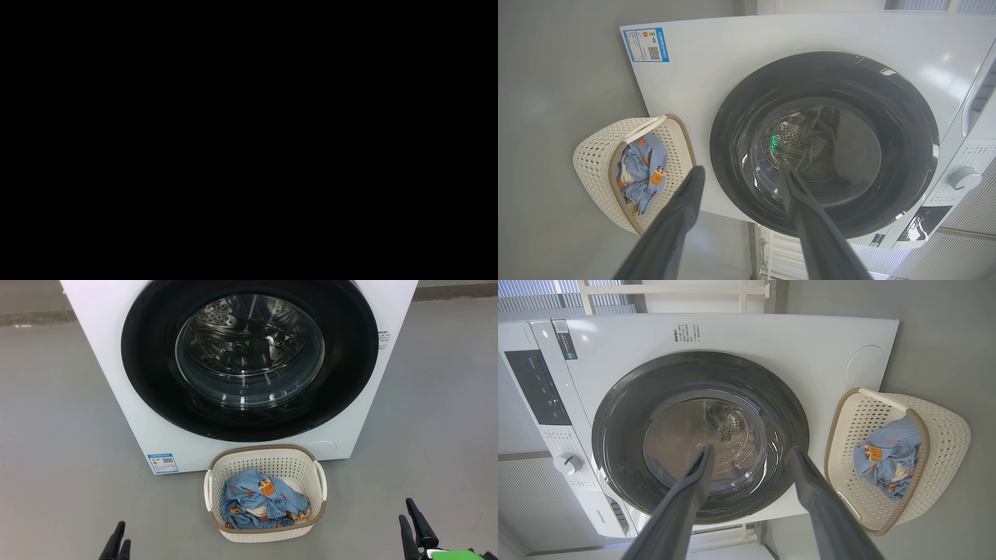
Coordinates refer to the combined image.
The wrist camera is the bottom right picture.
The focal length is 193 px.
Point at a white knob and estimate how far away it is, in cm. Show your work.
Pixel: (568, 463)
Opposite edges: (558, 470), (578, 455)
Size in pixels = √((578 − 558)² + (470 − 455)²) = 25 px
True size ≈ 5.3 cm
Distance = focal length × true size ÷ size in pixels = 193 × 5.3 ÷ 25 = 40.9 cm
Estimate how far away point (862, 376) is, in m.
0.439
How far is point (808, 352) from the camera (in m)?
0.388
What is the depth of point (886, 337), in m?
0.408
